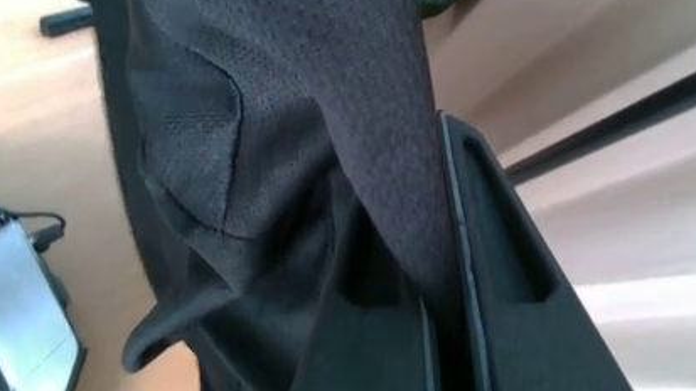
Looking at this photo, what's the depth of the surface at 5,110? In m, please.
Roughly 1.089 metres.
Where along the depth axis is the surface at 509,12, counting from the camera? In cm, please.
Its depth is about 68.6 centimetres.
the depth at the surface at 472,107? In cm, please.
Around 88.4 centimetres.
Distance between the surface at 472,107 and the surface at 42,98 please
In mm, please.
I'd say 856 millimetres.
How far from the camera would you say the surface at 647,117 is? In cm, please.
About 34.2 centimetres from the camera.
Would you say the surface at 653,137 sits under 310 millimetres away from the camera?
nope
